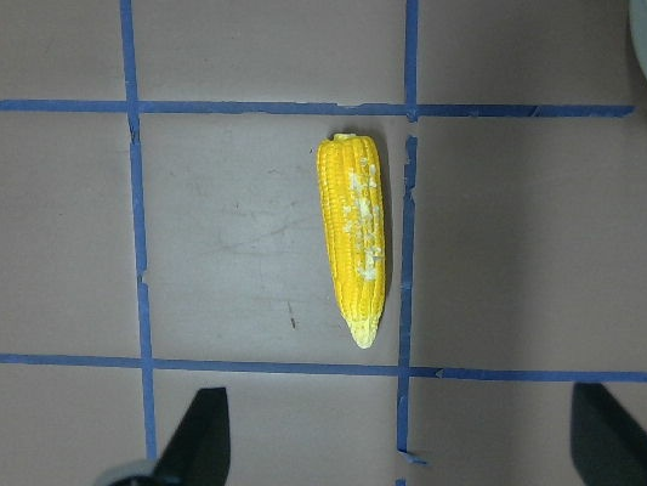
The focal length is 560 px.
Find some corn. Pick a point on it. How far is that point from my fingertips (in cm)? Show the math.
Where the fingertips would meet: pixel (395, 398), depth ≈ 16.0 cm
Corn: pixel (346, 158), depth ≈ 45.4 cm
Ahead = object depth - fingertip depth = 45.4 - 16.0 = 29.4 cm
Right of the fingertips ≈ -1.8 cm
Down from the fingertips ≈ -8.7 cm
Straight-line distance = sqrt(ahead^2 + right^2 + down^2) = sqrt(29.4^2 + (-1.8)^2 + (-8.7)^2) = 30.7 cm
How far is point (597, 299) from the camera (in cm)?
49.9
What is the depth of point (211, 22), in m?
0.469
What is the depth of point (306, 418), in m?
0.534
